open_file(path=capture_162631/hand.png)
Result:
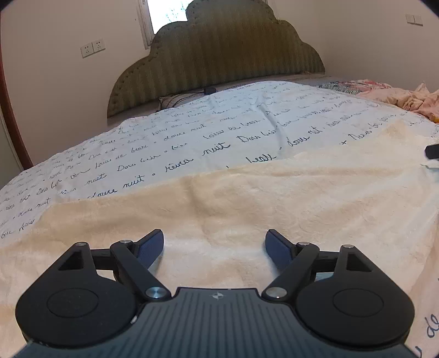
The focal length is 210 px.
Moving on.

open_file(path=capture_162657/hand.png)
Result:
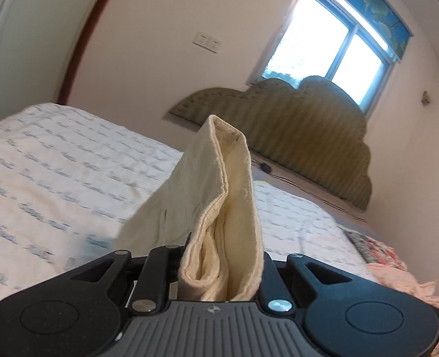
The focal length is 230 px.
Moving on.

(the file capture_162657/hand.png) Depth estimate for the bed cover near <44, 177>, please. Somewhere near 0.348 m.
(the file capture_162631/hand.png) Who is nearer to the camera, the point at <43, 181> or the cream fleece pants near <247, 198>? That's the cream fleece pants near <247, 198>.
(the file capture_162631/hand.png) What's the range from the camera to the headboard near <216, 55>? Depth: 1.336 m.
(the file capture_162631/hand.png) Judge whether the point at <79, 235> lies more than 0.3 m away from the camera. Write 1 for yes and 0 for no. 0
